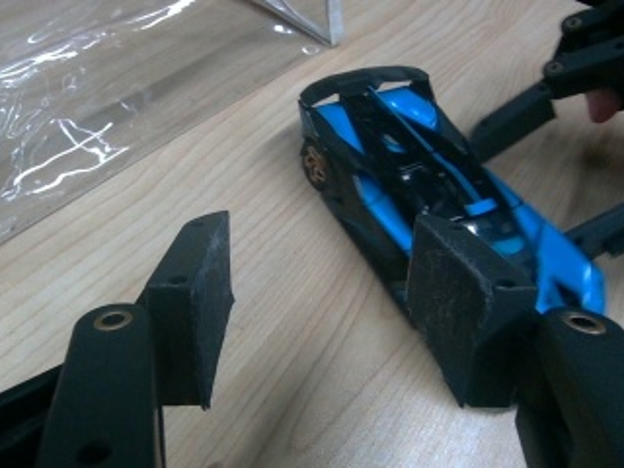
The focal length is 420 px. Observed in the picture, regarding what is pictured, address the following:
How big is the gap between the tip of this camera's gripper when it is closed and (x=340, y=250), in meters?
0.06

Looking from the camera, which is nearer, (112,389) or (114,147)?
(112,389)

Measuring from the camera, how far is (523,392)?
77mm

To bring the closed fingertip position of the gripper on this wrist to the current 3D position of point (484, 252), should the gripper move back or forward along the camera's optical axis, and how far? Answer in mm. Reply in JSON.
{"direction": "back", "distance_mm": 29}

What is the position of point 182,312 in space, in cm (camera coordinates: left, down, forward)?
(2.2, 1.4, 7.2)

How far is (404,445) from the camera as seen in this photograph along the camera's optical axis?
0.14 meters

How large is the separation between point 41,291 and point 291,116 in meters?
0.14

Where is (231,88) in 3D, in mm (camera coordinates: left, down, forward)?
(45, -79, 229)

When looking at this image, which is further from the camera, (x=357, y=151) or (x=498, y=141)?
(x=498, y=141)

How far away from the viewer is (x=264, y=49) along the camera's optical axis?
0.26 m

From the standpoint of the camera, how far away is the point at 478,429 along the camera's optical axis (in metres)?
0.14

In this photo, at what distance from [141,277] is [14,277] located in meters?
0.04

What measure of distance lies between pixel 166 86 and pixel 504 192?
173mm

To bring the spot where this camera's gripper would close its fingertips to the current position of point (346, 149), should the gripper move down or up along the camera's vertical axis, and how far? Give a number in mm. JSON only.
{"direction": "up", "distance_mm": 42}

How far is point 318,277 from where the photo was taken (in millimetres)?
167

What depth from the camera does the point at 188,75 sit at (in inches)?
9.05

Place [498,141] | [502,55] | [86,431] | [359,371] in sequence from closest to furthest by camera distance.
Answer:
[86,431] → [359,371] → [498,141] → [502,55]

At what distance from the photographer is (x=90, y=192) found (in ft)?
0.57

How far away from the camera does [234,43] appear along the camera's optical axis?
0.26m

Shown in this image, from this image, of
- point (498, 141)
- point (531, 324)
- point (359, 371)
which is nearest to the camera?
point (531, 324)

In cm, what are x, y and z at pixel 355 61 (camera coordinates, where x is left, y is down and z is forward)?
(-2.7, -10.7, 26.4)

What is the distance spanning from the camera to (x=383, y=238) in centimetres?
16.6

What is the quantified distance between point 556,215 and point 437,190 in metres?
0.08

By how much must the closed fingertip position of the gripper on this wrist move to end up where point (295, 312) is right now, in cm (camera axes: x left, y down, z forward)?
(0.8, 2.2, 4.3)

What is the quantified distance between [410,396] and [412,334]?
0.02 meters

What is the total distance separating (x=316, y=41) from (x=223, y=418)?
23.1 cm

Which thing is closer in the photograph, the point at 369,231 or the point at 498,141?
the point at 369,231
